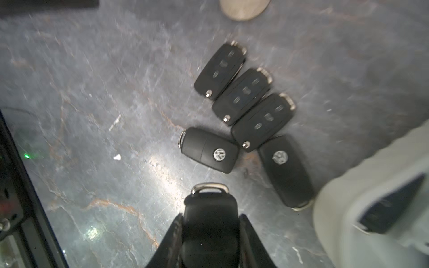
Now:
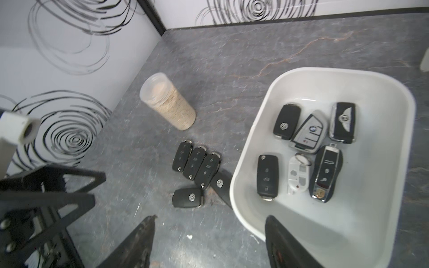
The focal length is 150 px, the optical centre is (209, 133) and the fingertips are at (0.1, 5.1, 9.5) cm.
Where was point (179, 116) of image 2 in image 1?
out of view
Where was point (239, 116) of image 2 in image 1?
[364, 44]
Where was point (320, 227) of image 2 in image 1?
out of view
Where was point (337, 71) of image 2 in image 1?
out of view
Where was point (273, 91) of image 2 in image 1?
out of view
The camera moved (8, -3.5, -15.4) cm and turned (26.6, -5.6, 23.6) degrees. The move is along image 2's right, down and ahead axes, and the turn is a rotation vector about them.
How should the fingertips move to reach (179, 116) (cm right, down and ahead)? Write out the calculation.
Match in image 1: out of view, so can't triangulate
Estimated depth ~ 33.4 cm
Right of the camera ~ -6.6 cm
Down from the camera ~ -3.6 cm
From the fingertips = (right, down, depth) - fingertips = (-6.6, -3.6, 33.4) - (0.1, 5.1, 9.5) = (-6.7, -8.7, 23.9) cm
Between the fingers? no
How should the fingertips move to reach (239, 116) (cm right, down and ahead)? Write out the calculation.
Match in image 1: (364, 44)
Lens distortion: small
With the camera's turn undone = (364, 44) rotated by (-26.6, 5.6, -23.6) degrees = (327, 70)
Parallax in x = 327 - 239 = 88 px
Pixels from centre = 327 - 209 = 118 px
Depth = (focal length * move right - pixels from centre * move ahead) / parallax = (150 * 8 - 118 * (-15.4)) / 88 = (1200 - (-1817.2)) / 88 = 3017.2 / 88 = 34.3 cm
Right of the camera ~ 6.7 cm
Down from the camera ~ -3.6 cm
From the fingertips = (right, down, depth) - fingertips = (6.7, -3.6, 34.3) - (0.1, 5.1, 9.5) = (6.6, -8.7, 24.8) cm
Between the fingers? no
